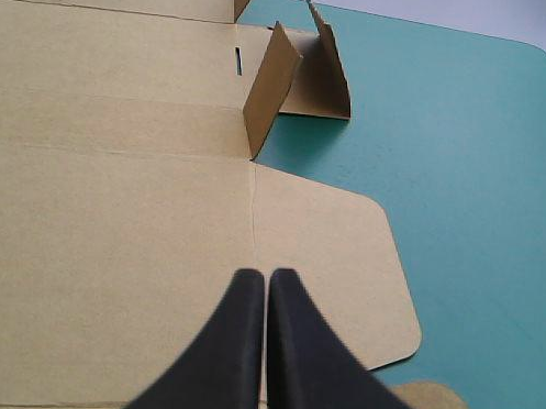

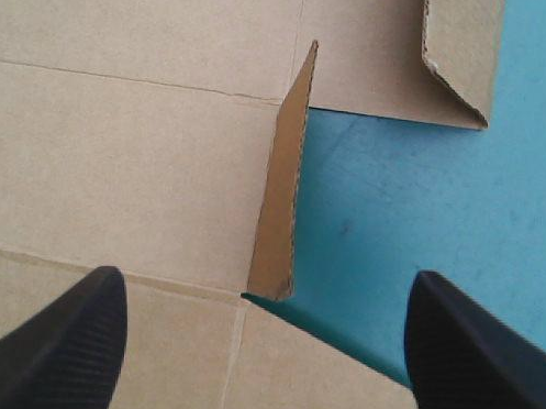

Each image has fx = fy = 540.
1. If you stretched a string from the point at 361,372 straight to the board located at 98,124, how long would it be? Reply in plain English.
Measured in 3D, the distance from the point at 361,372 to the board located at 98,124 is 18.8 cm.
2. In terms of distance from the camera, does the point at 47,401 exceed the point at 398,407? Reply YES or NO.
NO
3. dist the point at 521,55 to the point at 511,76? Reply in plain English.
Measured in 3D, the distance from the point at 521,55 to the point at 511,76 is 1.1 cm.
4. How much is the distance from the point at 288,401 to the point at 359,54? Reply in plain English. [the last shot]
From the point at 288,401 to the point at 359,54 it is 18.0 cm.
